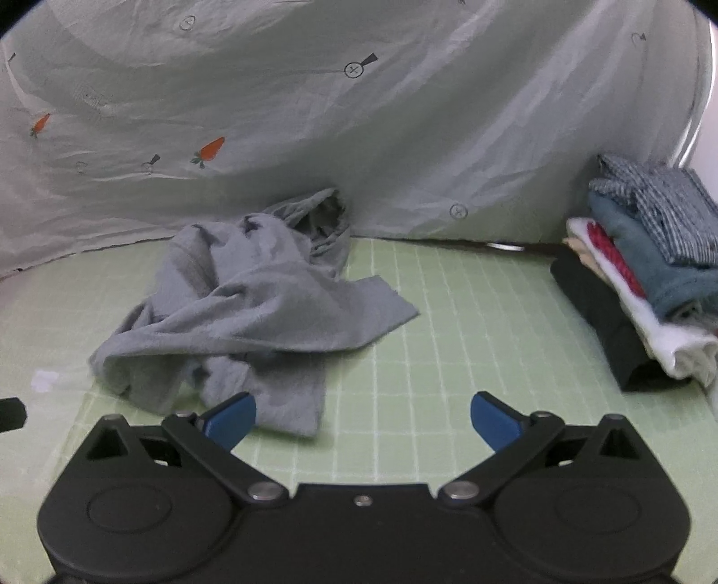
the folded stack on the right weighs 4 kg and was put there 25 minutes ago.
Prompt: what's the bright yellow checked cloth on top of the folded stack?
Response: the checked cloth on top of the stack isn't yellow, it's dark and white.

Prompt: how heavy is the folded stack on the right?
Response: it weighs 4 kg.

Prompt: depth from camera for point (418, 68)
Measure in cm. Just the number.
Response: 38.6

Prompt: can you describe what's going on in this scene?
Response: a black gripper with blue pads is open over a pale green surface with a grid of light lines. a crumpled grey cloth lies on the left, and a stack of folded fabrics sits on the right. behind them hangs a pale sheet printed with carrots and other little drawings.

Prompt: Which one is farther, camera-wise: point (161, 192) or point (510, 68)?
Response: point (161, 192)

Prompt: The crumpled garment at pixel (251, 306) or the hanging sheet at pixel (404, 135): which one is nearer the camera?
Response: crumpled garment

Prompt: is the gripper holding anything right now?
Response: no, its jaws are open and nothing is between them.

